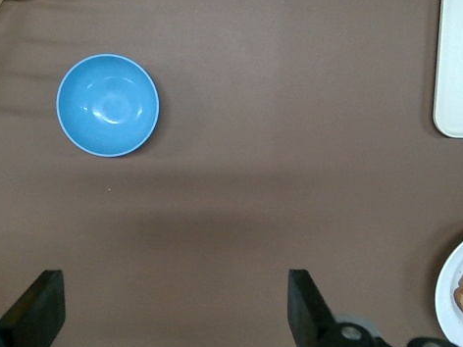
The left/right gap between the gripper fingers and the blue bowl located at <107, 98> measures 12.3 cm to the left.
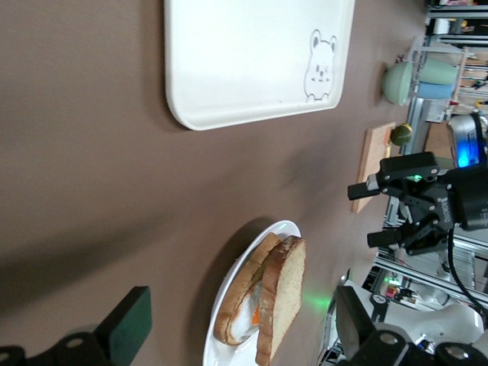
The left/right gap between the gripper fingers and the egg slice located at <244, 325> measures 1.4 cm to the left.
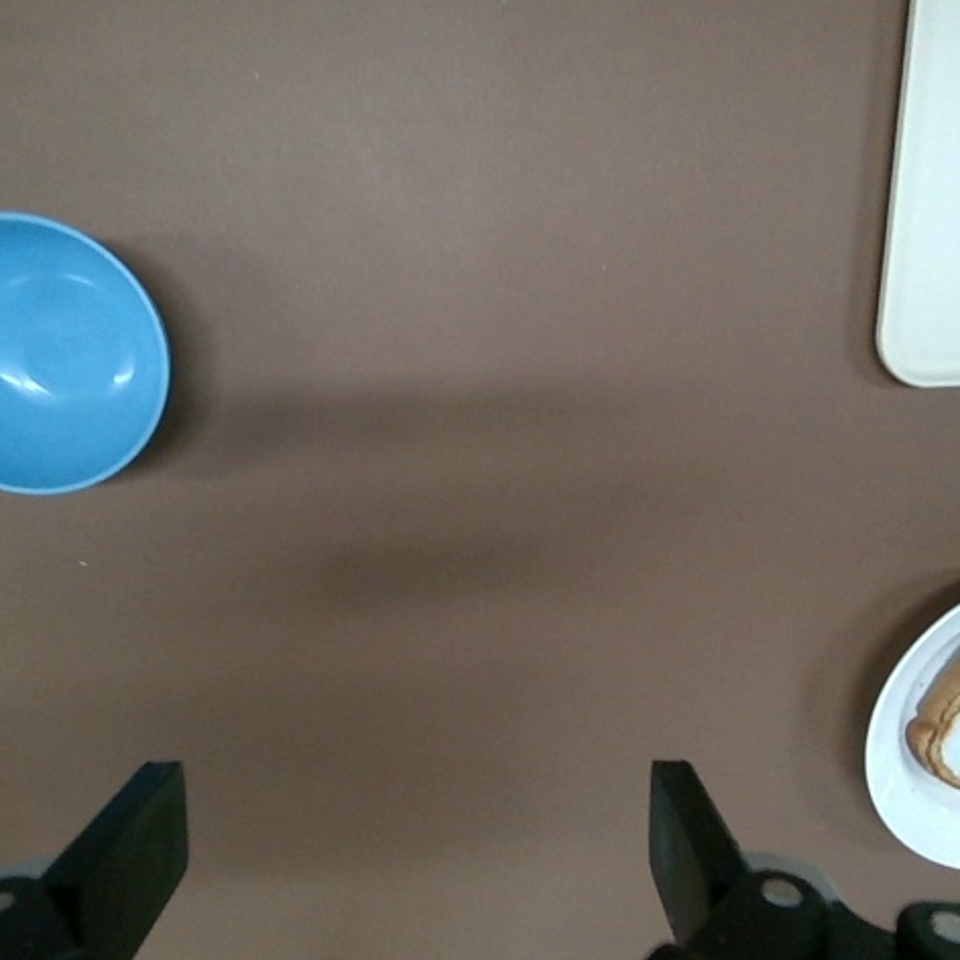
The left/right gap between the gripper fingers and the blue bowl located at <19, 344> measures 22.6 cm to the left.
